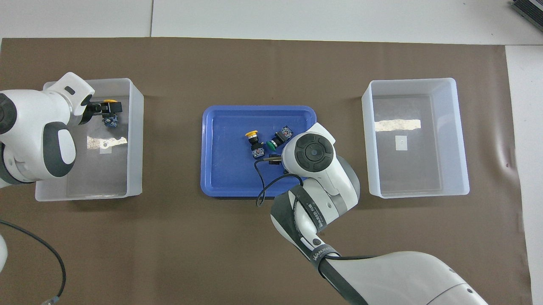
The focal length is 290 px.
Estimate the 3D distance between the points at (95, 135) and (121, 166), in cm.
13.7
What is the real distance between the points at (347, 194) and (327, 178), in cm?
5.7
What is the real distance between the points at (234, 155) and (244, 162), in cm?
3.8
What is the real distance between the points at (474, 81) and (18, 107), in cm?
117.2
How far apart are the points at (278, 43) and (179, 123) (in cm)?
40.3
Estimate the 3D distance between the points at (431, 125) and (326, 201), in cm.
55.3
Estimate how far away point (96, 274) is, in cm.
81.7
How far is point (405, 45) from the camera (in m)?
0.93
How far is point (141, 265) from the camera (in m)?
0.82
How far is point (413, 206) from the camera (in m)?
0.86
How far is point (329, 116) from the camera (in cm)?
89.6
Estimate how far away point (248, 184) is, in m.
0.86
